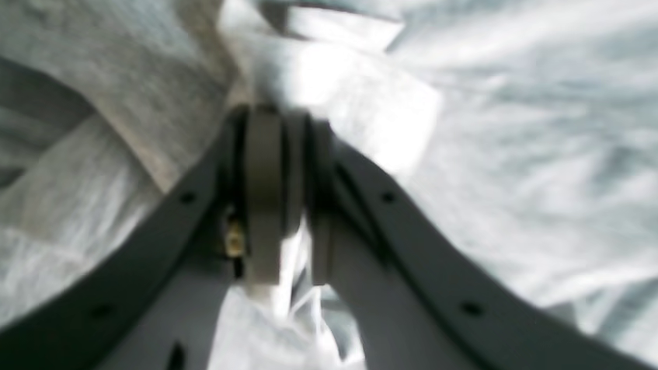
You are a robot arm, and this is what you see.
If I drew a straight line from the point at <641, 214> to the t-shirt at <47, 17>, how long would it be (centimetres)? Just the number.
19.8
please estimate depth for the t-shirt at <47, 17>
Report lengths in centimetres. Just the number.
12.6
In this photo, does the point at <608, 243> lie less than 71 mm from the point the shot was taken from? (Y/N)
N
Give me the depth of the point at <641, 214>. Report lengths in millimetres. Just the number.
143
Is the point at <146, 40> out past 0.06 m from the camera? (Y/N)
Y
